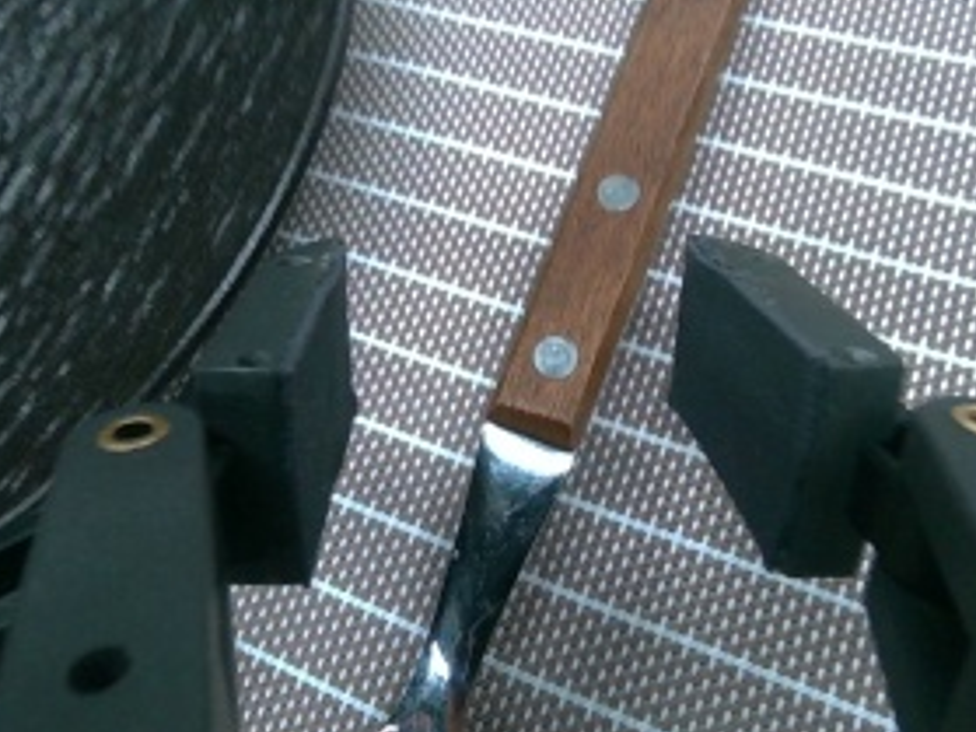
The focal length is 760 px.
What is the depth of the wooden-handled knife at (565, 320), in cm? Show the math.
Actual size ≈ 1.3 cm
Endpoints: (529, 306), (617, 340)
Size in the image = √((617 - 529)² + (340 - 306)²) = 94 px
Distance from the camera = focal length · actual size / size in the image = 760 · 1.3 / 94 = 10.5 cm
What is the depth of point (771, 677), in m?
0.102
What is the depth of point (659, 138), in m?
0.115
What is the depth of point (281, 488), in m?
0.076
